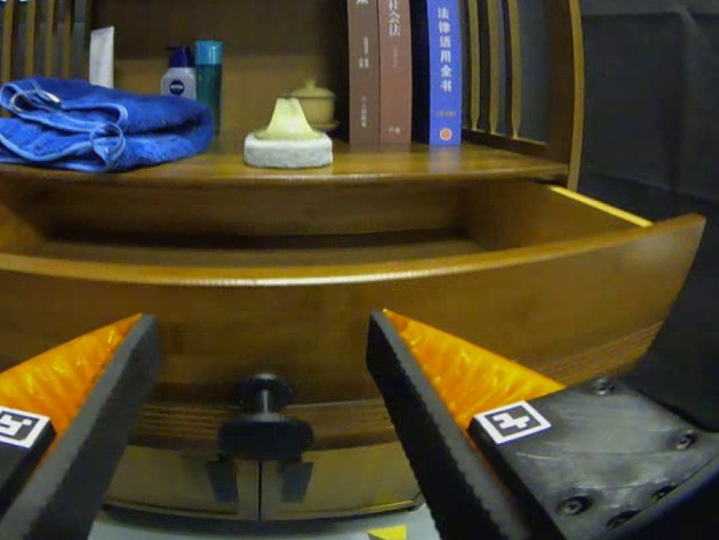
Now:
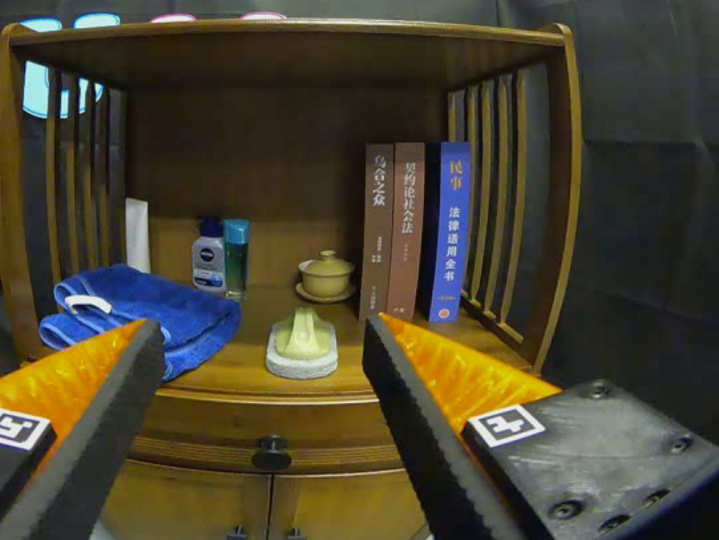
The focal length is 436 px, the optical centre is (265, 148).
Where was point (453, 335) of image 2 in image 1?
[461, 150]
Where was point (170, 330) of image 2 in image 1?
[131, 115]
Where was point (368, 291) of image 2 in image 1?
[358, 106]
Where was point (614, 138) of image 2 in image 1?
[598, 12]
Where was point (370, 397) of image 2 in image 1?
[379, 180]
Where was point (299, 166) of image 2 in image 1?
[275, 1]
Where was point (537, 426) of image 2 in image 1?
on the gripper
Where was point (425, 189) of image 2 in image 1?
out of view
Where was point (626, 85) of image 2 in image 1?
out of view
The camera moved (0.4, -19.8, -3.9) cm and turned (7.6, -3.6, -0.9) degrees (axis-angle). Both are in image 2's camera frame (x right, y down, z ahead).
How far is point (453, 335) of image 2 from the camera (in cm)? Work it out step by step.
Match in image 1: (461, 150)
Lens distortion: too large to triangulate
Depth ≈ 44.4 cm
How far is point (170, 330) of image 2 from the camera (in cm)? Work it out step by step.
Match in image 1: (131, 115)
Lens distortion: too large to triangulate
Depth ≈ 38.5 cm
